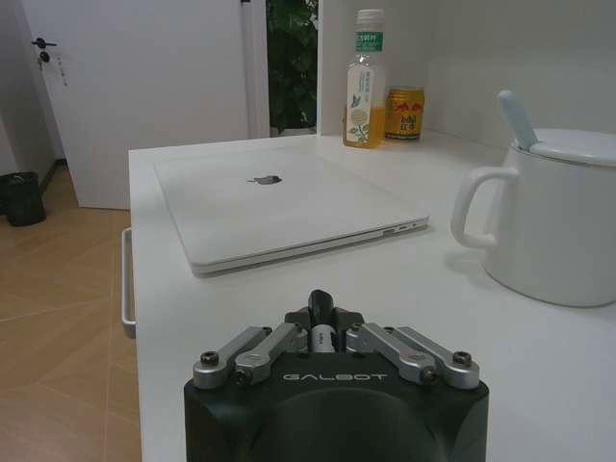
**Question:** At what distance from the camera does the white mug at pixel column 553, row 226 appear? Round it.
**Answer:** Approximately 9 in

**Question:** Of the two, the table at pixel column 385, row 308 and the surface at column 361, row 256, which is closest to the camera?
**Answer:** The table at pixel column 385, row 308

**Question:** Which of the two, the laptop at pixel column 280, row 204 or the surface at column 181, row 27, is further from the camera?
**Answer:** The surface at column 181, row 27

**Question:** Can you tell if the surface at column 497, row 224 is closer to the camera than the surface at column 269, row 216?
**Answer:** Yes

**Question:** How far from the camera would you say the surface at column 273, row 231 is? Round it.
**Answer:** Approximately 12 in

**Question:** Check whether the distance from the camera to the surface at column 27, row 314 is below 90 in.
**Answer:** Yes

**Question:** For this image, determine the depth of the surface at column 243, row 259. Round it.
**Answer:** Approximately 11 in

